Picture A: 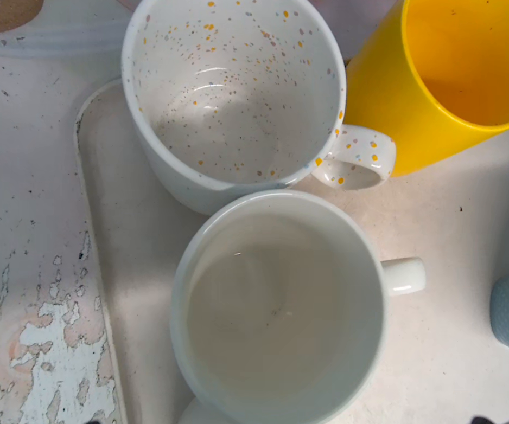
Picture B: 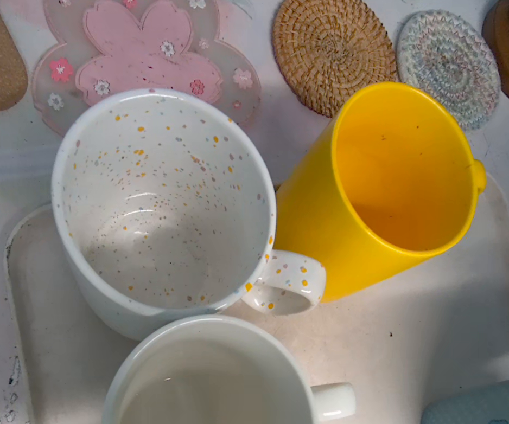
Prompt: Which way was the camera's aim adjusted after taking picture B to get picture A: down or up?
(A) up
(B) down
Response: B

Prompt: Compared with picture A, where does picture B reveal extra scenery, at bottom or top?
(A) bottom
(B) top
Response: B

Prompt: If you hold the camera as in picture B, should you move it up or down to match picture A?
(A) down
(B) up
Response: A

